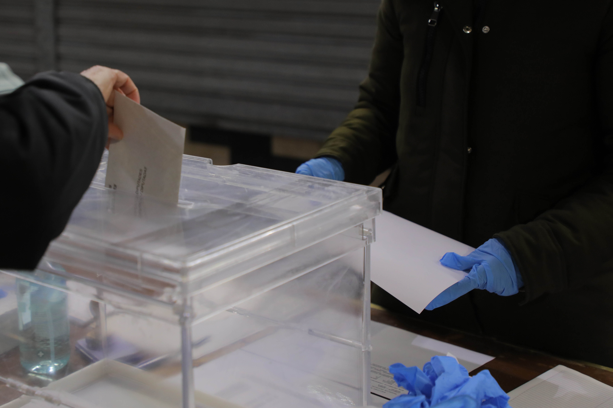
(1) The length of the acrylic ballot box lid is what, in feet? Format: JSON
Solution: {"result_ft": 1.6}
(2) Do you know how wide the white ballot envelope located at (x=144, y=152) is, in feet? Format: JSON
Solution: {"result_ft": 0.4}
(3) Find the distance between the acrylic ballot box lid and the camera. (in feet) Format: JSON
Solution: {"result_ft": 3.9}
